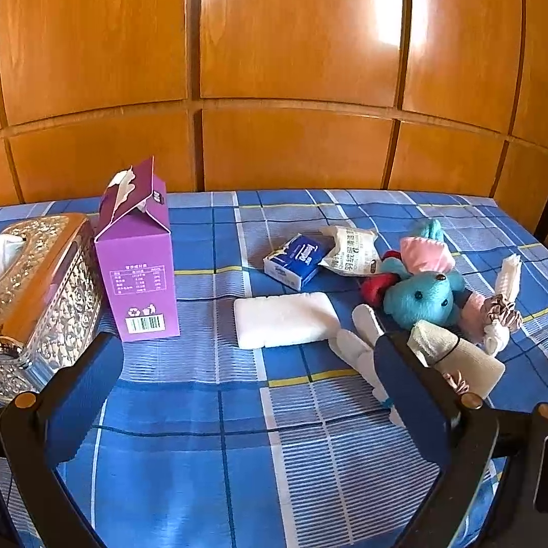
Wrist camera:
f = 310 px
To widen the gap between the blue tissue pack @ (296, 261) and the teal plush toy @ (421, 294), which way in the picture should the blue tissue pack @ (296, 261) be slid, left or right?
Left

If this photo were cropped to just its right half, would most of the teal plush toy @ (421, 294) survive the crop?
Yes

